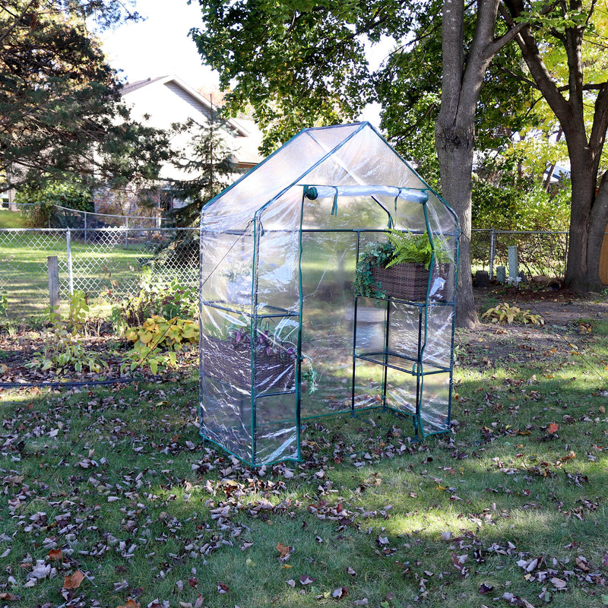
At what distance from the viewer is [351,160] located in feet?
15.9

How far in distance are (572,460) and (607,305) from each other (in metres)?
7.99

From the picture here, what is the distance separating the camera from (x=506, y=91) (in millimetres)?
13047

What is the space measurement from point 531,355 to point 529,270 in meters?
6.99

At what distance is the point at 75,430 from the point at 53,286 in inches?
150

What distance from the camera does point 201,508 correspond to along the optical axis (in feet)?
13.1

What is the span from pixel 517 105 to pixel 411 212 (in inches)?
368

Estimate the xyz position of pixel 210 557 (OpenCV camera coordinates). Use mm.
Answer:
(-553, 1506, 3441)

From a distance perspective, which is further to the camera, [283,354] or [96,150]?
[96,150]

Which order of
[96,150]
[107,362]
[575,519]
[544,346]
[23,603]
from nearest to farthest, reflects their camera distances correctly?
[23,603], [575,519], [107,362], [544,346], [96,150]

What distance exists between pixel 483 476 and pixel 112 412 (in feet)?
11.5

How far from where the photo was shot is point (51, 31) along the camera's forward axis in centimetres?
1121

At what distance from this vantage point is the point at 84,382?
249 inches

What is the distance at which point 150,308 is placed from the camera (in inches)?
314

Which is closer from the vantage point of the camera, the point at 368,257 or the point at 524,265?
the point at 368,257

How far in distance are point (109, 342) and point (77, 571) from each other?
485 centimetres

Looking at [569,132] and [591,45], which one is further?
[591,45]

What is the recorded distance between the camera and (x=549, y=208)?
15883 mm

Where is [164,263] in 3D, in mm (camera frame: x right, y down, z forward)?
(-2831, -825, 11758)

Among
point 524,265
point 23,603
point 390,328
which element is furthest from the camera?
point 524,265

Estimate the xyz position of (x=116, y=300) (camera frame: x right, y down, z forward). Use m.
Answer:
(-3.06, -0.06, 9.47)

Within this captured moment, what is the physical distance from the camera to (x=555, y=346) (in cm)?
849

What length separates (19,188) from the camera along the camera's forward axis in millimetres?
11383
